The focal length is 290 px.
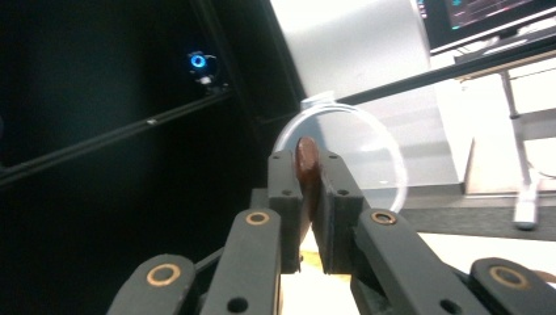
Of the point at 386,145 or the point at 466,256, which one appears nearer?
the point at 386,145

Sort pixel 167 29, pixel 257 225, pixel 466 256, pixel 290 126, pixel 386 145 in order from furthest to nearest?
pixel 167 29
pixel 466 256
pixel 290 126
pixel 386 145
pixel 257 225

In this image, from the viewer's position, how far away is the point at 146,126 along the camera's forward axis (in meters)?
1.202

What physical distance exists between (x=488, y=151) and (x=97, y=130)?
2.390 meters

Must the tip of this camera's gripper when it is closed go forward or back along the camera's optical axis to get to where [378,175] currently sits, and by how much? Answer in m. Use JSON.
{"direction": "forward", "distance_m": 0.151}

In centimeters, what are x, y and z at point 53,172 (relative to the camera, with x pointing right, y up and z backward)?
(-76.3, -5.3, -96.2)

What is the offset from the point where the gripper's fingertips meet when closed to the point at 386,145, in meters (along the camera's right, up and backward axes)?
(0.088, 0.017, -0.141)

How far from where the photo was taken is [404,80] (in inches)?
41.18

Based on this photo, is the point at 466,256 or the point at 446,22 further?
the point at 446,22

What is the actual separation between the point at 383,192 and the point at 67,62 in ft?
4.001

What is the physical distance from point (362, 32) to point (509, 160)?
1.293 metres

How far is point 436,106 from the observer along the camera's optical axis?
62.46 inches

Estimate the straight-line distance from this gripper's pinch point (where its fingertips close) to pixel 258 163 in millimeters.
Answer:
1524

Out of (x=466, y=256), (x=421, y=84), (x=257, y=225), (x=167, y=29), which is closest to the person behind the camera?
(x=257, y=225)

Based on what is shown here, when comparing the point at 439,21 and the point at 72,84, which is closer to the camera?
the point at 72,84

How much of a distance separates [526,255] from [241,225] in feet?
1.597

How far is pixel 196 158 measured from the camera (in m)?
1.362

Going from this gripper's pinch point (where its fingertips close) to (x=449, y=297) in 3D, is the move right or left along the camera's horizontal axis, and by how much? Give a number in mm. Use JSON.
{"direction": "right", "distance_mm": 20}

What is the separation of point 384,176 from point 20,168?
111.6 cm

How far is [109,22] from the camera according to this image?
115.5 cm

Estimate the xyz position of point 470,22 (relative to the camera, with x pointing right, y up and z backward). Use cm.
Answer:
(93.2, 64.8, -136.8)

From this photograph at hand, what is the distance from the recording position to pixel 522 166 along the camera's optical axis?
150.4 cm

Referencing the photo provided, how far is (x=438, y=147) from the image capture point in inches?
65.70

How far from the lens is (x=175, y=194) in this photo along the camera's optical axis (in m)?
1.270

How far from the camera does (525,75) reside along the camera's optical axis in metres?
1.372

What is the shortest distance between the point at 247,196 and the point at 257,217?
4.975 ft

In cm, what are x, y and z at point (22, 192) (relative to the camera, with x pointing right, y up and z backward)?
(-81.0, -11.2, -90.1)
